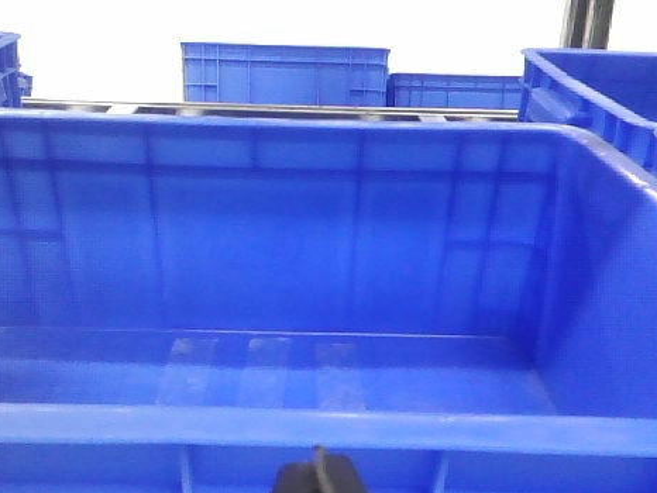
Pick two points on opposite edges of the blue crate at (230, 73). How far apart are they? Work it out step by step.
True size ≈ 35.8 cm
Edges: (184, 71), (386, 78)
Size in the image = √((386 - 184)² + (78 - 71)²) = 202 px
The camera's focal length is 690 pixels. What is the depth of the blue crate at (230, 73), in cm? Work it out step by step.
Distance = focal length × true size / size in the image = 690 × 35.8 / 202 = 122.3 cm
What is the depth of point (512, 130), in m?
0.430
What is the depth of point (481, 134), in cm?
43.1
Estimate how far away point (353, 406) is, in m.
0.432
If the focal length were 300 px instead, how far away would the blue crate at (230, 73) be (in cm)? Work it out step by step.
Distance = focal length × true size / size in the image = 300 × 35.8 / 202 = 53.2 cm
